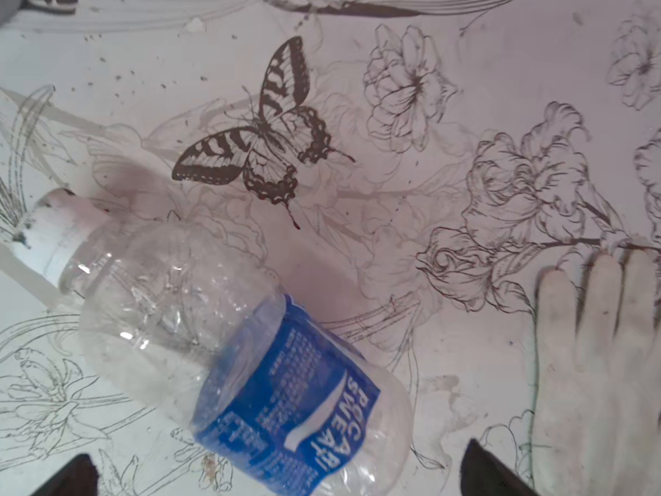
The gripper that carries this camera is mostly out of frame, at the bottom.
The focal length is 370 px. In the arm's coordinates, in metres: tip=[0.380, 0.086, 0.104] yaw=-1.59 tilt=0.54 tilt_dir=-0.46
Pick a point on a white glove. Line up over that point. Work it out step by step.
White glove: at (603, 376)
Spot straight below the gripper: (257, 426)
Offset right in the image ≈ 0.235 m
Offset up in the image ≈ -0.011 m (as if seen from straight overhead; perspective puts the point's pixel above the landing spot)
Image right, in the arm's axes = (cos(yaw), sin(yaw)) = (cos(-1.59), sin(-1.59)) = (-0.019, -1.000)
Image up, in the arm's axes = (-sin(yaw), cos(yaw)) = (1.000, -0.019)
Move = offset right × image right + offset up × image up = 0.235 × (-0.019, -1.000) + (-0.011) × (1.000, -0.019) = (-0.015, -0.235) m
Goal = tip + move = (0.380, 0.086) + (-0.015, -0.235) = (0.365, -0.149) m
Length of the move = √((-0.015)² + (-0.235)²) = 0.235 m
Lined up to begin with (within 0.02 m)? 0.235 ≥ 0.02, so no
